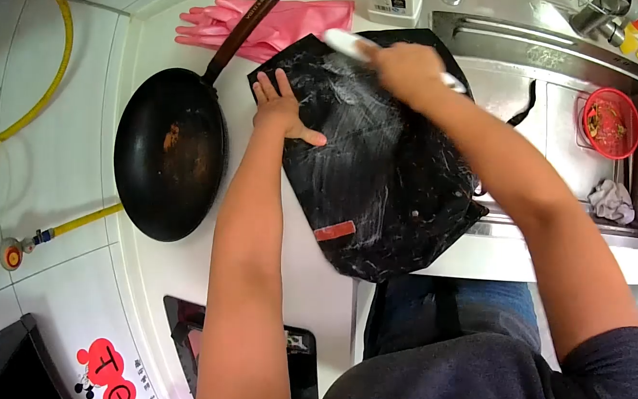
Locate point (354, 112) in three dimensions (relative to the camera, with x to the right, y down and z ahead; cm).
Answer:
(5.5, -14.1, 45.9)

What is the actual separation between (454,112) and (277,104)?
26.6 centimetres

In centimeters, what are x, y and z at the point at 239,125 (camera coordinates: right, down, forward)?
(-14.7, -13.6, 51.4)

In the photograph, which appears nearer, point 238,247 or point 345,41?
point 238,247

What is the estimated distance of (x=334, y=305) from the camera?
51.1 centimetres

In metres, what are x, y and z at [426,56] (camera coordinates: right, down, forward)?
(0.133, -0.189, 0.332)

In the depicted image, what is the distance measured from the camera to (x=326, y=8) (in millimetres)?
446

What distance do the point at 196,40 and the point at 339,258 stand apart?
52.0 cm

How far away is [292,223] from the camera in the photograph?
20.18 inches

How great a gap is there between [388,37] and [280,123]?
0.22 m

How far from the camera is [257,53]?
48.4cm

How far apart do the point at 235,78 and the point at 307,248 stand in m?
0.35

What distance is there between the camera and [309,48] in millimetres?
464

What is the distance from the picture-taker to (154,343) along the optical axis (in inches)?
27.49

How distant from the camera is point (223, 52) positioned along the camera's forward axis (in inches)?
17.04

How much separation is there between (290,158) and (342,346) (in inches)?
14.50

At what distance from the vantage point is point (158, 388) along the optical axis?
0.68m

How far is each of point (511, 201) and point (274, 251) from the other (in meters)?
0.26

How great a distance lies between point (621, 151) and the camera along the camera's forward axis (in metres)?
0.43
